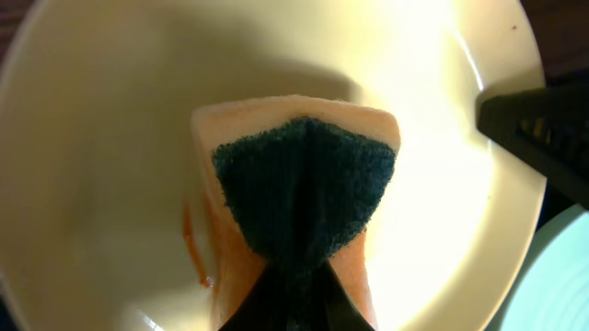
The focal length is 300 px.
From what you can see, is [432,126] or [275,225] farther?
[432,126]

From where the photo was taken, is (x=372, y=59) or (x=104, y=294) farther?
(x=372, y=59)

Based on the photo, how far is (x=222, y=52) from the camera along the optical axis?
0.09 m

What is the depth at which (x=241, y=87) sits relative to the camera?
3.98 inches

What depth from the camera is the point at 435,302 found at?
0.450ft

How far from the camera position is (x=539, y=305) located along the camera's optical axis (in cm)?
14.3

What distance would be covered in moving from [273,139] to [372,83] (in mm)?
60

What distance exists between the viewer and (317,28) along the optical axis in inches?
4.03

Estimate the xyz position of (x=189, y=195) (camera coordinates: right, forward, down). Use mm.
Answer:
(-35, 97, 9)

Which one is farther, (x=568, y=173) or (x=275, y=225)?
(x=568, y=173)

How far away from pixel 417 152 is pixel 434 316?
0.08 meters

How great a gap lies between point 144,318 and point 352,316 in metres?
0.07

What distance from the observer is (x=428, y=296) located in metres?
0.14

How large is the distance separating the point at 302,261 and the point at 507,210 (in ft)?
0.36

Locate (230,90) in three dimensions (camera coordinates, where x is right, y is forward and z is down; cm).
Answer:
(-2.2, 10.0, -2.5)

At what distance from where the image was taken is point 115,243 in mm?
92

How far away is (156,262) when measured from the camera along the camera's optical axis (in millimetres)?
97

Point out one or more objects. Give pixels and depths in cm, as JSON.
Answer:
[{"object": "sponge", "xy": [304, 185], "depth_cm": 7.9}]
